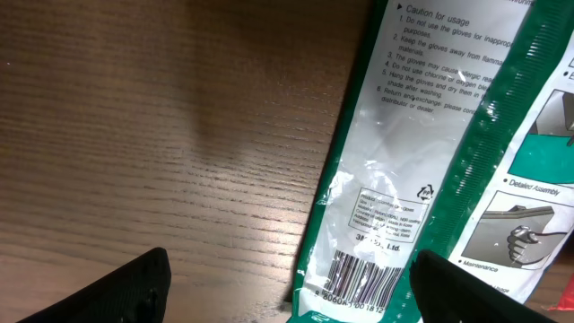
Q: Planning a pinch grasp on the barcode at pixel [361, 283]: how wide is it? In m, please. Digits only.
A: 0.034
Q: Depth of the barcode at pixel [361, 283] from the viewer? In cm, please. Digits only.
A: 15.2
